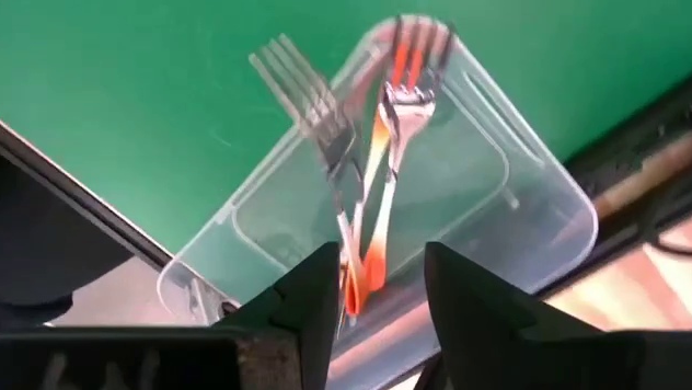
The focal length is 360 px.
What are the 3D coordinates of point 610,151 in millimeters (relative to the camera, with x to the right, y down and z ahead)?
(157, -26, 208)

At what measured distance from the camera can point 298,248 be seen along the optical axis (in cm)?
27.1

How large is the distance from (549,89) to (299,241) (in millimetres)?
192

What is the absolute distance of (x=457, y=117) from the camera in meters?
0.218

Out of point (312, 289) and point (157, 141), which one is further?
point (157, 141)

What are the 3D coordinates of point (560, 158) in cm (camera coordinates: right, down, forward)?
(13.6, -2.3, 22.3)

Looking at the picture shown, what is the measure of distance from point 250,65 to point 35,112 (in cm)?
16.1

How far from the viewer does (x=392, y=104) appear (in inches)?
8.53

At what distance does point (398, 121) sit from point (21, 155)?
0.899ft

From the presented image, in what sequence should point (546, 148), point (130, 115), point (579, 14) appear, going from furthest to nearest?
point (130, 115) → point (546, 148) → point (579, 14)

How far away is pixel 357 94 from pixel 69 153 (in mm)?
216

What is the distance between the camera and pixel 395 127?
8.74 inches

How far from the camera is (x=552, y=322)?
2.36 inches

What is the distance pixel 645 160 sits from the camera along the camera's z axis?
20.4 cm

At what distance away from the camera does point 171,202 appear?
27.0cm

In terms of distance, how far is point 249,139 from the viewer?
24.2cm

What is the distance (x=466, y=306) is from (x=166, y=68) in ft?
0.757

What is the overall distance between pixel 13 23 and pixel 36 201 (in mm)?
164

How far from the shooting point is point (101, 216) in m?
0.279

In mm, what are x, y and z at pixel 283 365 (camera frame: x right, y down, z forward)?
(-9, 23, 48)

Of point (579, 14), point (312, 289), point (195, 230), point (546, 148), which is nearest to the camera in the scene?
point (312, 289)

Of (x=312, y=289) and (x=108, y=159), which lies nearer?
(x=312, y=289)

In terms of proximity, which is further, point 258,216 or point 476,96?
point 258,216
